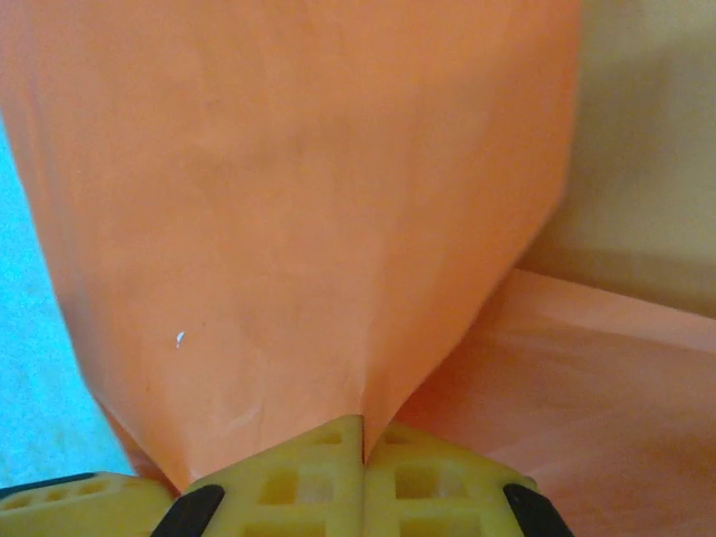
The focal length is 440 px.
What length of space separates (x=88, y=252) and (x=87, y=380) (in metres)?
0.095

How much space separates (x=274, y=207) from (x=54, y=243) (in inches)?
8.23

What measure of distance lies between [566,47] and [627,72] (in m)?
0.015

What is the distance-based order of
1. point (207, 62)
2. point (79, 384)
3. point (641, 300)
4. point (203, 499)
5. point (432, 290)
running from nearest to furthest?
point (203, 499), point (641, 300), point (432, 290), point (207, 62), point (79, 384)

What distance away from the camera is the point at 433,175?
0.403 ft

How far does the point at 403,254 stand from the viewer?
13.3 centimetres

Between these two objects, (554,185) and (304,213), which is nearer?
(554,185)

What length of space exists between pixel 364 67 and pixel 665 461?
13.2 cm

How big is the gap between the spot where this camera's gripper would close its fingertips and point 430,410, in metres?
0.051

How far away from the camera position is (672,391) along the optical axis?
4.16 inches

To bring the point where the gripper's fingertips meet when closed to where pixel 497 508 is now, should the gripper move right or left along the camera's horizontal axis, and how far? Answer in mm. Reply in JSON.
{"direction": "right", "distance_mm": 18}

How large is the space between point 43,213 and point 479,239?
0.292 m

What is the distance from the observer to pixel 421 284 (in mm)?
132

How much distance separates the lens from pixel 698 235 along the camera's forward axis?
0.324ft

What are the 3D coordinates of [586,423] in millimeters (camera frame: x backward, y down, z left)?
(-117, 40, -61)

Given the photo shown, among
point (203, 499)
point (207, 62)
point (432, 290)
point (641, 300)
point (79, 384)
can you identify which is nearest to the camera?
point (203, 499)

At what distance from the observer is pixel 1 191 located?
320 millimetres

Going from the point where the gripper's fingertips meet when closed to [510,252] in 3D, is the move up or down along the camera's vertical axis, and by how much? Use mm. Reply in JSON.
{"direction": "up", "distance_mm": 41}

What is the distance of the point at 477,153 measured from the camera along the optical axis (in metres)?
0.116

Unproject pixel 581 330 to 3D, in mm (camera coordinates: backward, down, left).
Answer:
(-113, 15, -58)

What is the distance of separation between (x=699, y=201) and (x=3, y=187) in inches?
15.82

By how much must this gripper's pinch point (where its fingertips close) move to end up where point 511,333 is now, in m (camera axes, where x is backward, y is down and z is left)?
(-0.027, -0.019, -0.041)

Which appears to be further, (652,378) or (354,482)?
(652,378)

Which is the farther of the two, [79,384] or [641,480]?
[79,384]

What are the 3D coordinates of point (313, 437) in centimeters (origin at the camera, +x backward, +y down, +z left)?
(-8.0, 3.0, 0.8)

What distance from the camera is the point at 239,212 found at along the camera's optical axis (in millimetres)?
166

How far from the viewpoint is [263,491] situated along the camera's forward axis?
66 millimetres
